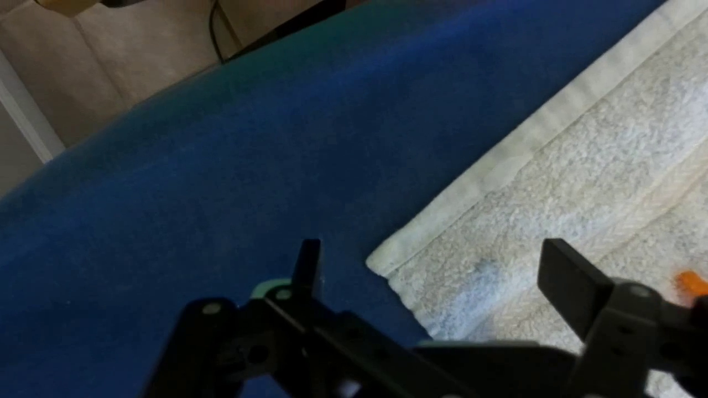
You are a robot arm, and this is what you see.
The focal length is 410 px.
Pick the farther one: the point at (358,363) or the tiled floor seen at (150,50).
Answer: The tiled floor seen at (150,50).
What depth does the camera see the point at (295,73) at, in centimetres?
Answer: 17.6 centimeters.
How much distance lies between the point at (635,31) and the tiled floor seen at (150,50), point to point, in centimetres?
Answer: 103.7 centimeters.
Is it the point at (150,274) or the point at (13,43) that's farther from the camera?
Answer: The point at (13,43).
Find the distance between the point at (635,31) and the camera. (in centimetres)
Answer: 18.8 centimeters.
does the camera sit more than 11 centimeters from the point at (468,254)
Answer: Yes.
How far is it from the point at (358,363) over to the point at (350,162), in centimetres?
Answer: 11.4 centimeters.
